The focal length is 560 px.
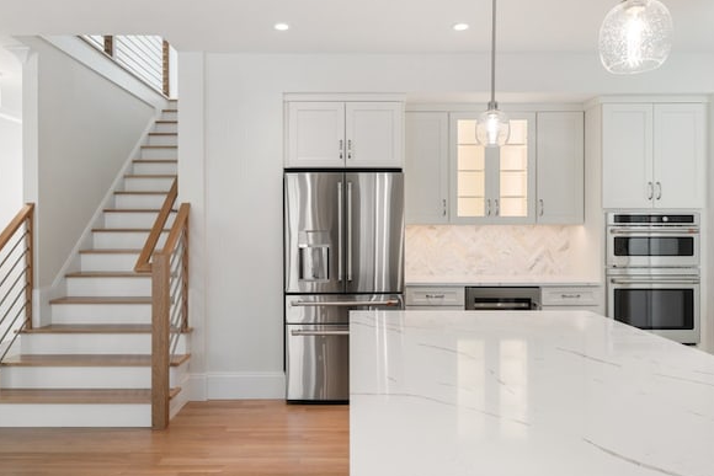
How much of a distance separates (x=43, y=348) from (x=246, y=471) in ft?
6.80

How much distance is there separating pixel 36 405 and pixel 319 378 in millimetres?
1912

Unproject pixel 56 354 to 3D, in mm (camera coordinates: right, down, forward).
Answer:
(-2218, 861, 4116)

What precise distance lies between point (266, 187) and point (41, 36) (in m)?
2.10

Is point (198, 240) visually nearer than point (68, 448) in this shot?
No

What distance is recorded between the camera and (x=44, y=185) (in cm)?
438

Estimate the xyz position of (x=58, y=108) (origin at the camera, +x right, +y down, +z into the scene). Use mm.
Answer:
(-2449, -1061, 4568)

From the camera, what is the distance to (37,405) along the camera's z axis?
3.64 metres

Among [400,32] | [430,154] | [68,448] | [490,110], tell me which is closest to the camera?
[490,110]

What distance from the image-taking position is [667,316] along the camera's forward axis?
178 inches

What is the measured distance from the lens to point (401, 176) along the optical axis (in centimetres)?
432

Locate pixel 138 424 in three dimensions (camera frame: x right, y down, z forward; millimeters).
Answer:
(-1429, 1223, 3665)

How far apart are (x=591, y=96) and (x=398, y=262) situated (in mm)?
2108

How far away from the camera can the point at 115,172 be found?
18.5 ft

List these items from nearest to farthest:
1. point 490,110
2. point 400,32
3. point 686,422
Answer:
point 686,422 < point 490,110 < point 400,32

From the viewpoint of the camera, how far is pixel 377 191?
4.29 meters

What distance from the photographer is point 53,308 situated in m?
4.39

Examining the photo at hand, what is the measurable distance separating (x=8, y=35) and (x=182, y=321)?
2428 mm

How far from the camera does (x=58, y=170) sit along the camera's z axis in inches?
180

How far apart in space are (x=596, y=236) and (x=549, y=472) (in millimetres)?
4077

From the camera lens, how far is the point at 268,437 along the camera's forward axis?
3564mm

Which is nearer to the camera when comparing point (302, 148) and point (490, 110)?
point (490, 110)
